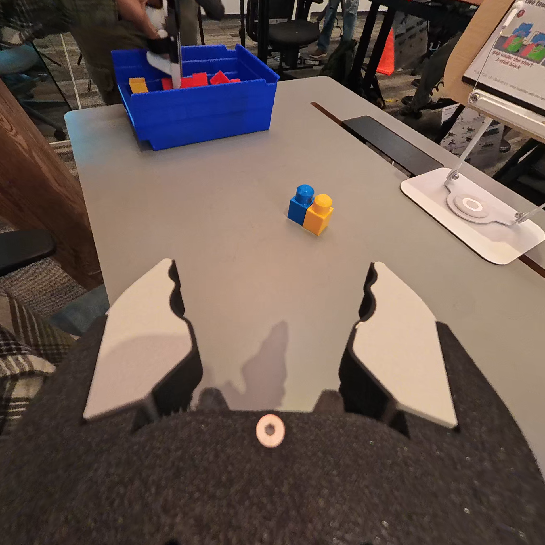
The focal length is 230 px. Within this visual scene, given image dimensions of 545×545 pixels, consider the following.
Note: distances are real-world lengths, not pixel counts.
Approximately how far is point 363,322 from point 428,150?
647 mm

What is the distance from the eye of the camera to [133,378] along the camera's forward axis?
63 millimetres

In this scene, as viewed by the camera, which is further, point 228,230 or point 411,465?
point 228,230

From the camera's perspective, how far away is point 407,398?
60 mm

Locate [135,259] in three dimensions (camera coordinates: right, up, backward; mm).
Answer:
(-193, 18, -322)

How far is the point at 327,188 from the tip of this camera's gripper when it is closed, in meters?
0.351

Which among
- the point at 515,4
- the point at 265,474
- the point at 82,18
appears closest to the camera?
the point at 265,474

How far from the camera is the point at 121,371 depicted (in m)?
0.064

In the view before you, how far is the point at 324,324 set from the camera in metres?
0.292

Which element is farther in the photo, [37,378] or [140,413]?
[37,378]

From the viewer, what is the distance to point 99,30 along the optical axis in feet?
2.007

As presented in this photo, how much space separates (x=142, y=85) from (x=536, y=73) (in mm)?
660

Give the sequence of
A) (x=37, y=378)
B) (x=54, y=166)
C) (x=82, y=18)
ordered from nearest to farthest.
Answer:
(x=37, y=378) < (x=82, y=18) < (x=54, y=166)

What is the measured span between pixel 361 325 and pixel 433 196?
0.492m

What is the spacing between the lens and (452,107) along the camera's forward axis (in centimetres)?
128.3

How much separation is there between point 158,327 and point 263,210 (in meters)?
0.344

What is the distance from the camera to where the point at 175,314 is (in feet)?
0.302

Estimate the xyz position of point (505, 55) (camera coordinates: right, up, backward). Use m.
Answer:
(0.305, 0.285, -0.299)

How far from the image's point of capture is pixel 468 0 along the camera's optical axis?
1.150 metres

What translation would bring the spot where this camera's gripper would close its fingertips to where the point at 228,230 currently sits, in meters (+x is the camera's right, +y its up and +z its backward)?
(-0.070, 0.058, -0.222)

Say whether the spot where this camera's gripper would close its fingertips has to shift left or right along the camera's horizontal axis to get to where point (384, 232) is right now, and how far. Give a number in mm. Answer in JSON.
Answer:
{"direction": "right", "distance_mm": 189}

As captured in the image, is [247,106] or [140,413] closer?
[140,413]

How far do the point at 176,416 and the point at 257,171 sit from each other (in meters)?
0.466

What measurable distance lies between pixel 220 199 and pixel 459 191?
468 millimetres

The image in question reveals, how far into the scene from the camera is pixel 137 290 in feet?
0.312

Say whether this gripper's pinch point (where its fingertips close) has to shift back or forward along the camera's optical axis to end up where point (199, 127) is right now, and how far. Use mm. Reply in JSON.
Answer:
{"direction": "forward", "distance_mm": 319}

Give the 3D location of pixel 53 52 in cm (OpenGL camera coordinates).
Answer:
(-247.2, 248.8, -258.1)
